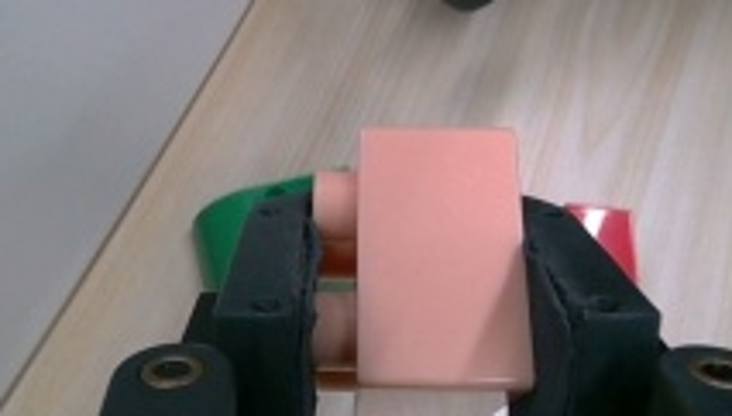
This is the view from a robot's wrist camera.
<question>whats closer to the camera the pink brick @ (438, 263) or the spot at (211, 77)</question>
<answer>The pink brick @ (438, 263)</answer>
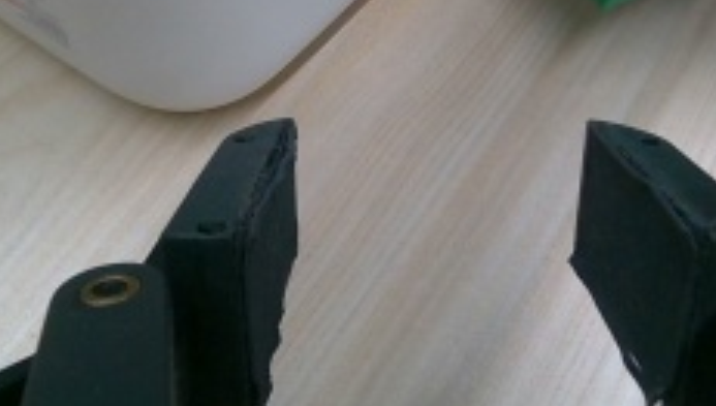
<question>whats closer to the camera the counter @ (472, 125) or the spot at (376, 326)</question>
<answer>The spot at (376, 326)</answer>
